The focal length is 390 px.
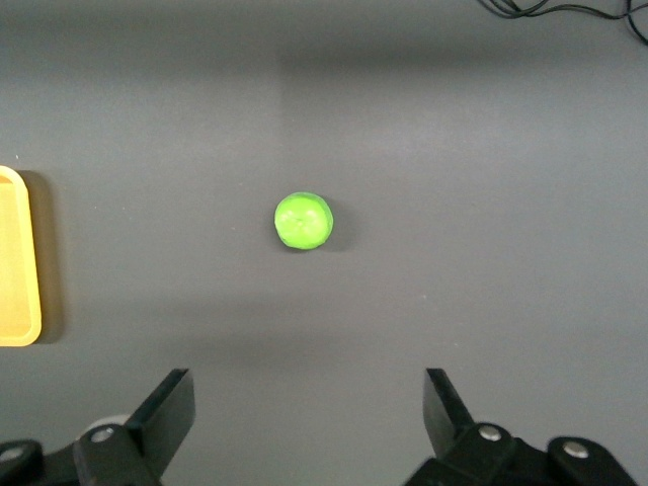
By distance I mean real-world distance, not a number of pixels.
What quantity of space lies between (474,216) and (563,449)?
1.588ft

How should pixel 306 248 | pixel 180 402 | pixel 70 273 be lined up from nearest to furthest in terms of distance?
pixel 180 402 → pixel 306 248 → pixel 70 273

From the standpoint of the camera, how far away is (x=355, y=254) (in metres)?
0.564

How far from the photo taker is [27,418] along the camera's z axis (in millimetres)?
624

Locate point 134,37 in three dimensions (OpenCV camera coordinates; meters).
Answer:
(-0.268, -0.288, 0.540)

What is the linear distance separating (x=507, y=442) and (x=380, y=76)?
51.4 cm

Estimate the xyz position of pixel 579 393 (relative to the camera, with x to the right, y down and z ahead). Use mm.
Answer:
(375, 221, 576)

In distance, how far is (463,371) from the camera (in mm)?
579

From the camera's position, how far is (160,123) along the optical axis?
552mm

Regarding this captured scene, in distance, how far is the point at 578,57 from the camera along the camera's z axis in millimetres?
516

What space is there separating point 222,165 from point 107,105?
0.184 metres

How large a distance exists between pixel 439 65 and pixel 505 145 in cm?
14.1

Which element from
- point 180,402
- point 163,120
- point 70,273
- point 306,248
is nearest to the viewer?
point 180,402

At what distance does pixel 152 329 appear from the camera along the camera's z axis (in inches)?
23.38

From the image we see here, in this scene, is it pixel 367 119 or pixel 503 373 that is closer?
pixel 367 119

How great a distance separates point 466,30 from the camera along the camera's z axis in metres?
0.519

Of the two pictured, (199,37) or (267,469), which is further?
(267,469)

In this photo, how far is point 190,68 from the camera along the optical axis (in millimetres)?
541

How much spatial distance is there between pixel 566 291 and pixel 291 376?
42.1 centimetres

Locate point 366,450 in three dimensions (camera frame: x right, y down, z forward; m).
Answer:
(0.061, 0.318, 0.603)

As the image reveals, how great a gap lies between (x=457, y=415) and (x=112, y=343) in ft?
2.025

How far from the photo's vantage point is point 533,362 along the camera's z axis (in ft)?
1.880

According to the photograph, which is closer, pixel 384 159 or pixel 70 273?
pixel 384 159
